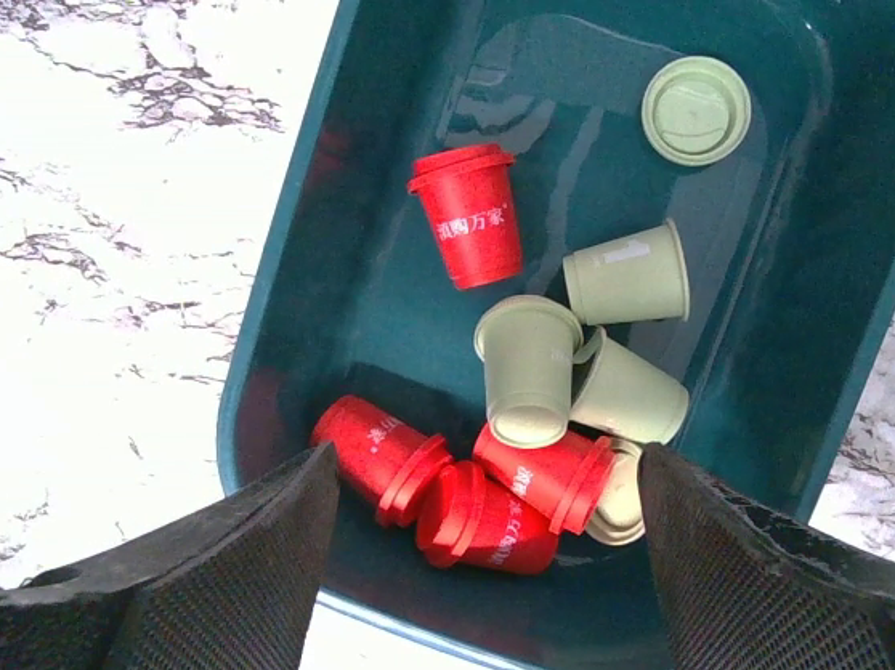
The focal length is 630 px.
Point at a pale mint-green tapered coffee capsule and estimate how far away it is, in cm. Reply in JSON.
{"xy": [528, 337], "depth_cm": 19.8}
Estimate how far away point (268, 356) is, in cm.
18.3
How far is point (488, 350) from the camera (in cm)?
20.4
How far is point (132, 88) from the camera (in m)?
0.233
